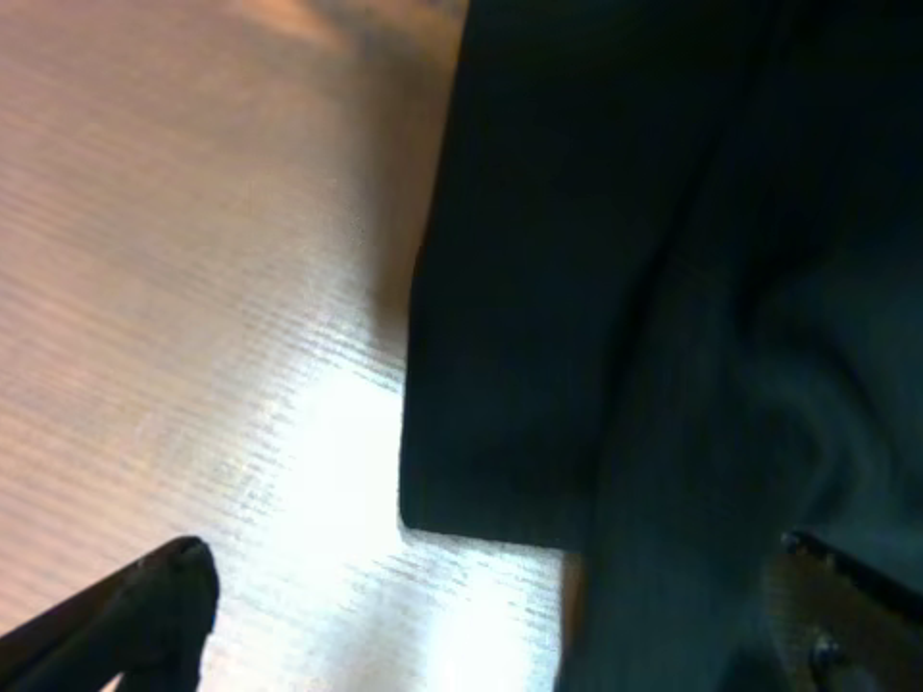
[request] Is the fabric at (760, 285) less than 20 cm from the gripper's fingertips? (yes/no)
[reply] Yes
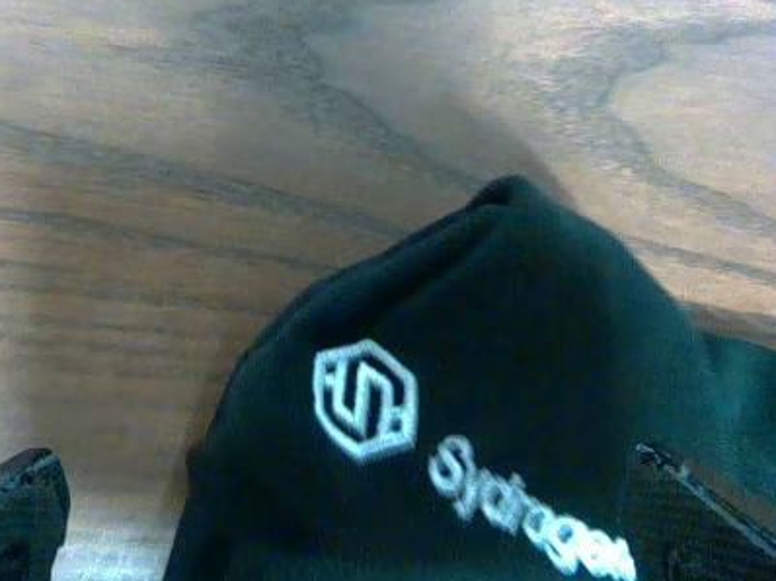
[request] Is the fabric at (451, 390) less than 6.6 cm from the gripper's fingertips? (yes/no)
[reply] Yes
